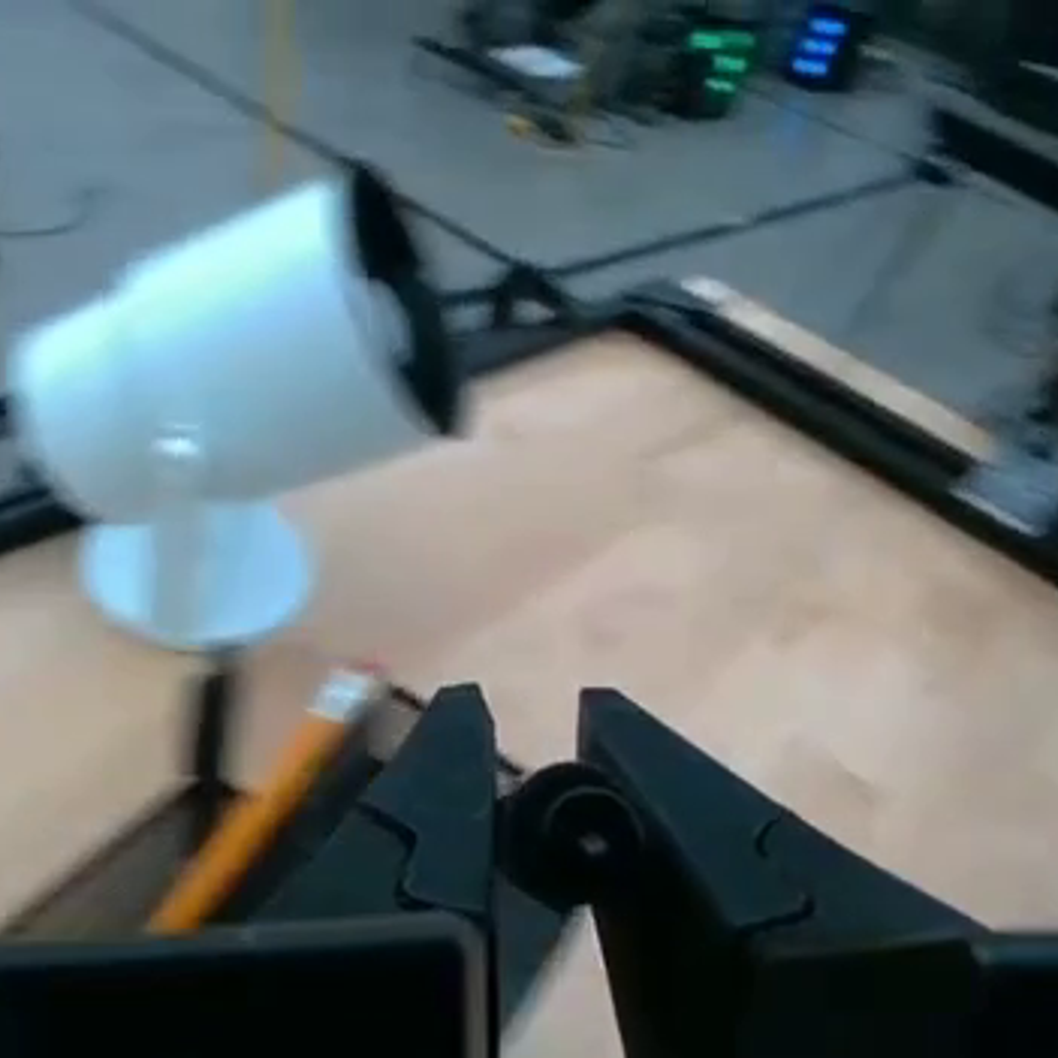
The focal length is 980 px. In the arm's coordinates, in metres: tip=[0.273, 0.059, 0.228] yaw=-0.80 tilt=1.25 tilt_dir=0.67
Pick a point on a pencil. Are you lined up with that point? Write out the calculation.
Pencil: pixel (260, 809)
Spot straight below the gripper: below the image
Offset right in the image ~ -0.022 m
Offset up in the image ~ 0.076 m
Image right, in the arm's axes = (cos(yaw), sin(yaw)) = (cos(-0.80), sin(-0.80)) = (0.697, -0.717)
Image up, in the arm's axes = (-sin(yaw), cos(yaw)) = (0.717, 0.697)
Move = offset right * image right + offset up * image up = -0.022 * (0.697, -0.717) + 0.076 * (0.717, 0.697) = (0.039, 0.069) m
Goal = tip + move = (0.273, 0.059) + (0.039, 0.069) = (0.312, 0.128) m
Length of the move = sqrt(0.039**2 + 0.069**2) = 0.079 m
Lined up (within 0.02 m)? 0.079 >= 0.02, so no
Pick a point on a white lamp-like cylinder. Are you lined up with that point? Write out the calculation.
White lamp-like cylinder: pixel (230, 378)
Spot straight below the gripper: below the image
Offset right in the image ~ -0.060 m
Offset up in the image ~ 0.225 m
Image right, in the arm's axes = (cos(yaw), sin(yaw)) = (cos(-0.80), sin(-0.80)) = (0.697, -0.717)
Image up, in the arm's axes = (-sin(yaw), cos(yaw)) = (0.717, 0.697)
Move = offset right * image right + offset up * image up = -0.060 * (0.697, -0.717) + 0.225 * (0.717, 0.697) = (0.120, 0.200) m
Goal = tip + move = (0.273, 0.059) + (0.120, 0.200) = (0.393, 0.259) m
Length of the move = sqrt(0.120**2 + 0.200**2) = 0.233 m
Lined up (within 0.02 m)? 0.233 >= 0.02, so no
